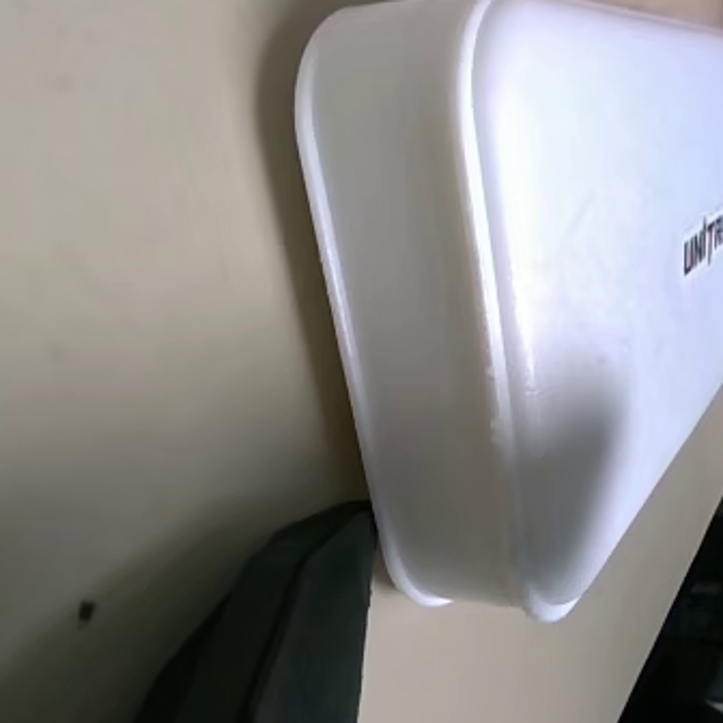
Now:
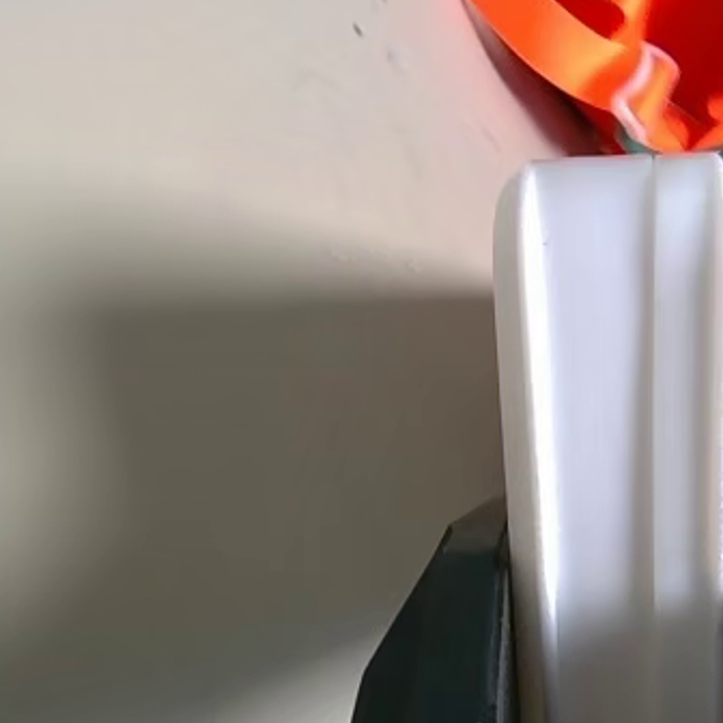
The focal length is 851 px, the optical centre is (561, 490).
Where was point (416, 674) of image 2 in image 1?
on the gripper
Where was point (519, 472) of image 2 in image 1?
moved
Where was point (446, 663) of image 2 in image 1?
on the gripper
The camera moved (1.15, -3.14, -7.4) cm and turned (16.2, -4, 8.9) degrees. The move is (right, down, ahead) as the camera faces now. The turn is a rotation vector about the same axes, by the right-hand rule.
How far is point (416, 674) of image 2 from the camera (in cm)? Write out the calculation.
Same point in image 1: it moves with the camera, so can't triangulate
Depth by eye: about 8.3 cm
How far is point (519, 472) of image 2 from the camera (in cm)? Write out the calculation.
Same point in image 1: it moved, so can't triangulate
Depth by eye: about 9.6 cm
